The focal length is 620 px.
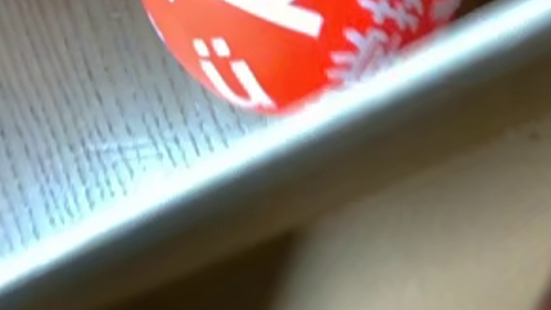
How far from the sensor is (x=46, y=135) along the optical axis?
184mm

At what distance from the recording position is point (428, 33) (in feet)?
0.349

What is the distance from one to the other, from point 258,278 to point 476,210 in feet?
0.189

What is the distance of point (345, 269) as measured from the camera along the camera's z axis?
0.495 feet

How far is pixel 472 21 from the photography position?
14.2 cm

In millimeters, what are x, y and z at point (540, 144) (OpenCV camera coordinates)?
(62, -3, 135)

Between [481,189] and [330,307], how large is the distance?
0.156ft

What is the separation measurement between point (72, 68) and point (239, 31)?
0.093 metres

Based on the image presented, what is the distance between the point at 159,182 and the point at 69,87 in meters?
0.039

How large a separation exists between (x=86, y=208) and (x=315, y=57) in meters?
0.101

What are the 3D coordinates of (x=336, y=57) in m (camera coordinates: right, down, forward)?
(0.010, -0.016, 0.101)

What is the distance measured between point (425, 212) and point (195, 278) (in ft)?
0.205

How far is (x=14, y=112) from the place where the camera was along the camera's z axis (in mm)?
188

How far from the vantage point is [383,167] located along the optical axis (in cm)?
14.5

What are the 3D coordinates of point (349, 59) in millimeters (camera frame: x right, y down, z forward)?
(13, -16, 102)

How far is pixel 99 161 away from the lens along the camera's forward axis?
177mm

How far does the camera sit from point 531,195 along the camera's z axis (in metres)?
0.136

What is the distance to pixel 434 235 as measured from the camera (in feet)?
0.471
